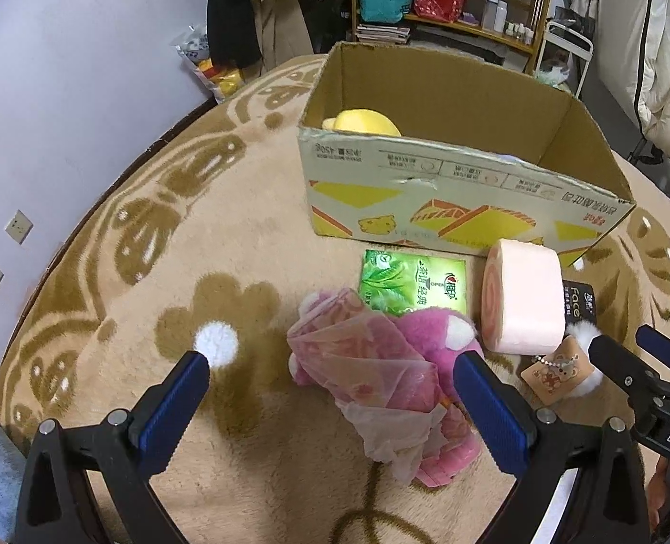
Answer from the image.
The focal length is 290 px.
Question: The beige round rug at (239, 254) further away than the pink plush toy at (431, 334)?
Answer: Yep.

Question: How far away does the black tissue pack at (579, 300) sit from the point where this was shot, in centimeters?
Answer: The camera is 18.7 cm from the black tissue pack at (579, 300).

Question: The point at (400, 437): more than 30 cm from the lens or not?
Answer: Nope.

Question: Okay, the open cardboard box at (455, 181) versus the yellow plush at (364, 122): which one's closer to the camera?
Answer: The open cardboard box is nearer the lens.

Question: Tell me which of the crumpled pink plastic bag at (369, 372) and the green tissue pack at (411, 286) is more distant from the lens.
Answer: The green tissue pack sits farther back.

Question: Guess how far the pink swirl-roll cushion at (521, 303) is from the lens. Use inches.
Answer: I'd estimate 6.3 in.

